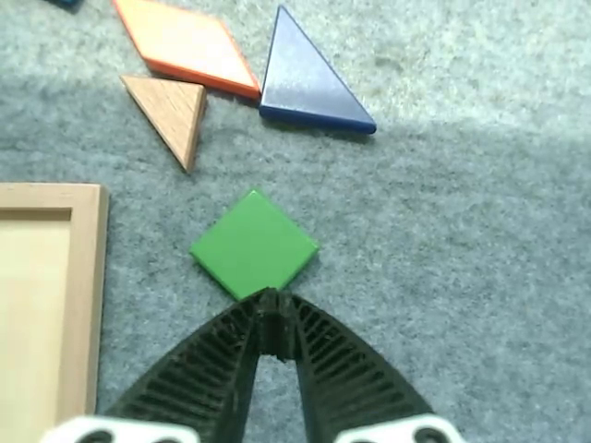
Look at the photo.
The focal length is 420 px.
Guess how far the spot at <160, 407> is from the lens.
Around 8.0 cm.
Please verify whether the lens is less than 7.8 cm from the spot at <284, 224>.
Nope.
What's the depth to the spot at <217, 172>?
Around 17.1 cm.
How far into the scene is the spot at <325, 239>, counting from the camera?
Around 16.9 cm.
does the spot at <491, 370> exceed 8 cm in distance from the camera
Yep.
